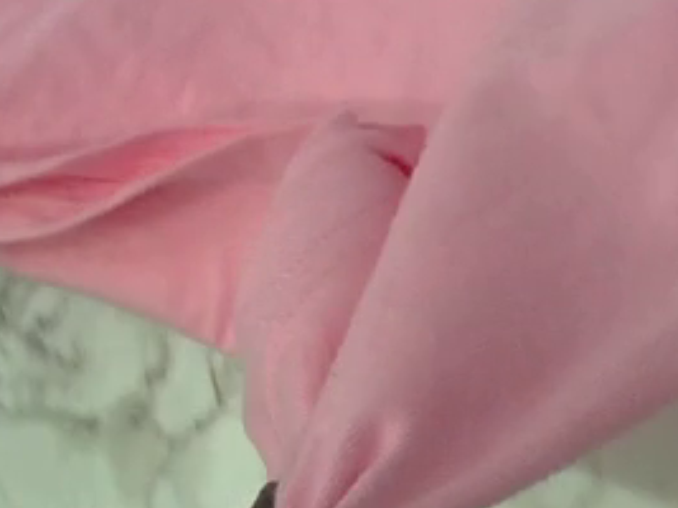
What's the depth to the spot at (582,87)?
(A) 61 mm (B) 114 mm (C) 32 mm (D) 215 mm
D
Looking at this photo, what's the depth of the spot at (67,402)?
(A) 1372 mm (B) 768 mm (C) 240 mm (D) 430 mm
D
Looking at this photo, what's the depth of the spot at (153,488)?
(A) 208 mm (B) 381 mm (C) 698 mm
B
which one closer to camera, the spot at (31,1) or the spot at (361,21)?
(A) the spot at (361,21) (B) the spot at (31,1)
A
